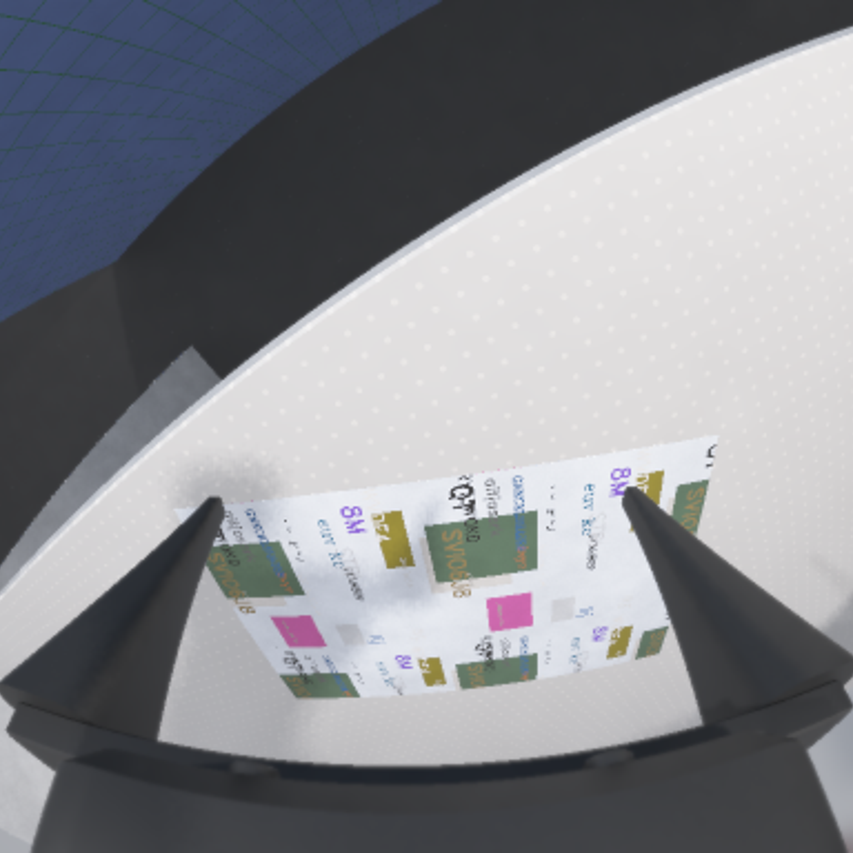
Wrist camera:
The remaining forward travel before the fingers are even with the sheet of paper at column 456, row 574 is 0.11m.
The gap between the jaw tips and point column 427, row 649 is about 0.25m.
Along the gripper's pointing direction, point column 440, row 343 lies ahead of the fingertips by 0.11m.
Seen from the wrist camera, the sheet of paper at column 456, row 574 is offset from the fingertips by 0.02m to the right.
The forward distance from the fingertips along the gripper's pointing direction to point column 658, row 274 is 0.11m.
